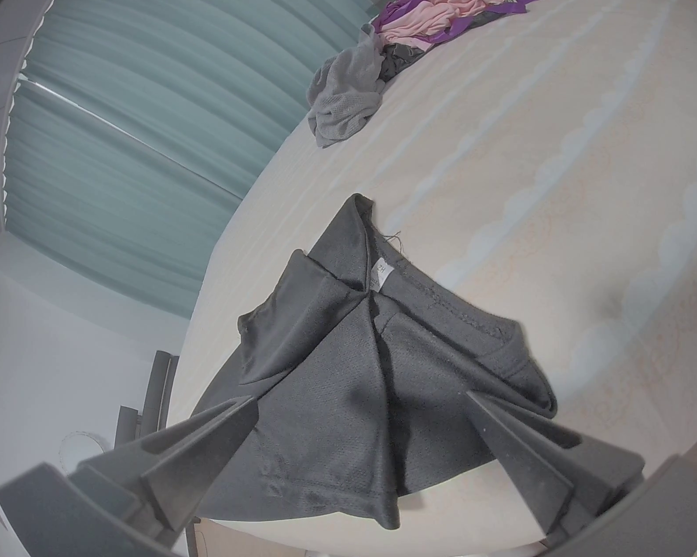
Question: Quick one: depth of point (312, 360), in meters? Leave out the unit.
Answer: 0.161

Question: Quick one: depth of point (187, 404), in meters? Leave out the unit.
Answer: 0.473

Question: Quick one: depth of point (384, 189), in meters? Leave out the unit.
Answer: 0.204

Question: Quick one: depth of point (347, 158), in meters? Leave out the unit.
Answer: 0.299

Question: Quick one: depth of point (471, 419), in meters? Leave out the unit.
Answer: 0.078

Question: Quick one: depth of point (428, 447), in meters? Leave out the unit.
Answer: 0.083

